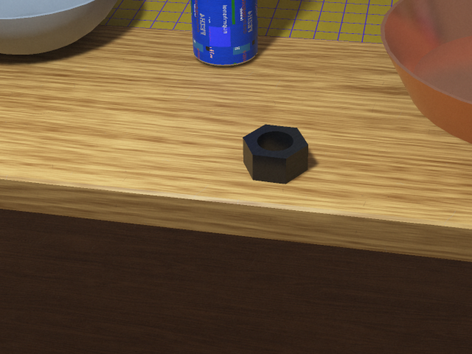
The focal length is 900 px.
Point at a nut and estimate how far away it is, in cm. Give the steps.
Location: (275, 161)
Opposite edges: (243, 154), (307, 154)
Span in pixels = 307 − 243 = 64 px
True span ≈ 4.3 cm
Depth = focal length × true span ÷ span in pixels = 900 × 4.3 ÷ 64 = 60.5 cm
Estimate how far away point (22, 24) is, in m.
0.69
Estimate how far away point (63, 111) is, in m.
0.68
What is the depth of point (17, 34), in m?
0.70
